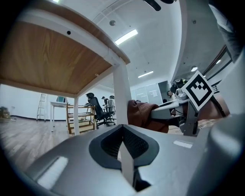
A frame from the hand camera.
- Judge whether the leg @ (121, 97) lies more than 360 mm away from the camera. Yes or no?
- No.
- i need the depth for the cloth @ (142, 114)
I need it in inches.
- About 6.6 in.
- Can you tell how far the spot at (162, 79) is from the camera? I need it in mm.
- About 4220 mm.
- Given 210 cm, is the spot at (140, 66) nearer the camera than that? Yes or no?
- No.
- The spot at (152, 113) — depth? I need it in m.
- About 0.156 m.
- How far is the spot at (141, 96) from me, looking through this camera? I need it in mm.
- About 5084 mm.
